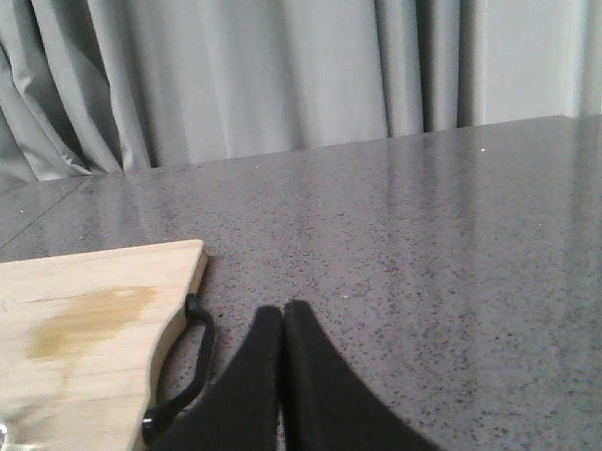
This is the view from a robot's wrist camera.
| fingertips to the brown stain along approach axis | 16.3 cm. |
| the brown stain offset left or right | Left by 11.7 cm. |
